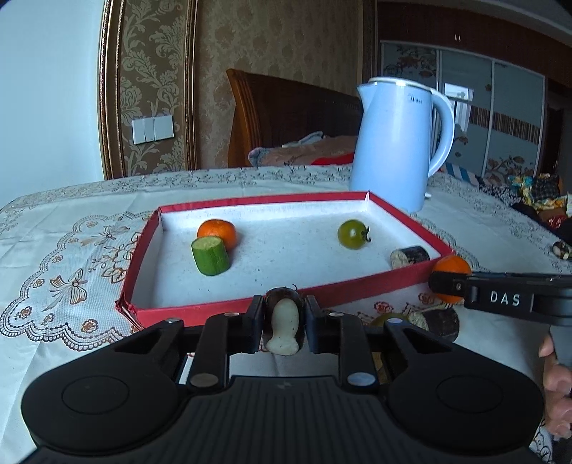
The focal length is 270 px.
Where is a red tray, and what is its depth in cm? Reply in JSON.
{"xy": [200, 311], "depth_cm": 18.0}
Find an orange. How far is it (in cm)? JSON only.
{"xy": [453, 265], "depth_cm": 19.8}
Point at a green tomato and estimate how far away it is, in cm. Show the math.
Position in the image: (352, 234)
Endpoints: (337, 233), (367, 235)
Size in pixels = sqrt((367 - 337)**2 + (235 - 233)**2) = 30 px
True size ~ 3.6 cm
Depth = focal length * true size / size in pixels = 270 * 3.6 / 30 = 32.4 cm
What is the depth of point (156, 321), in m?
0.17
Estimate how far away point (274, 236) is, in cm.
33.3
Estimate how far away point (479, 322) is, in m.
0.20
